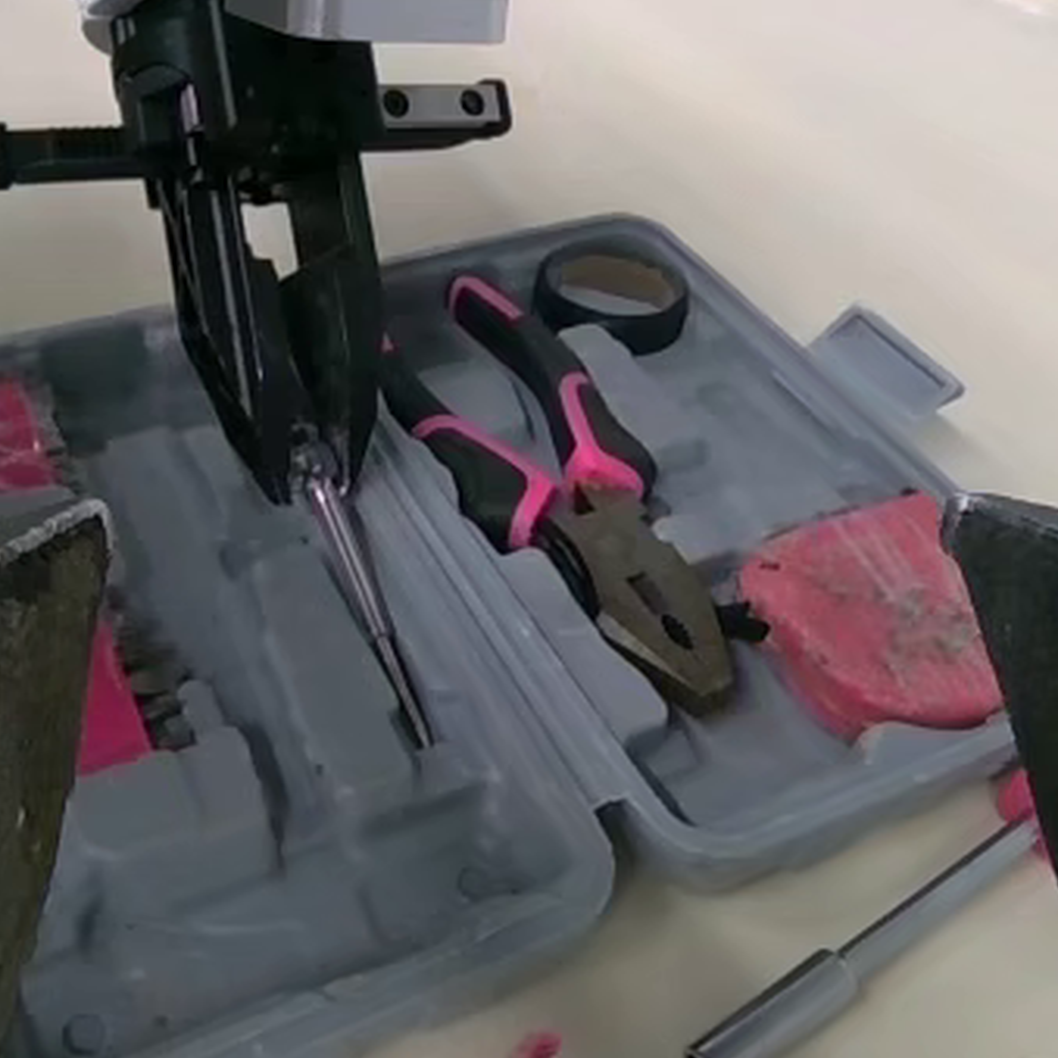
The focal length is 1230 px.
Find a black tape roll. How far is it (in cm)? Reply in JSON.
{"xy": [622, 269], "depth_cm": 36.7}
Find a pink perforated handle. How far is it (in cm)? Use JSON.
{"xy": [603, 457], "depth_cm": 29.2}
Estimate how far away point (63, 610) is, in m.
0.090
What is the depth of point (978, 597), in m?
0.098
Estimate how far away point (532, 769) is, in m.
0.229
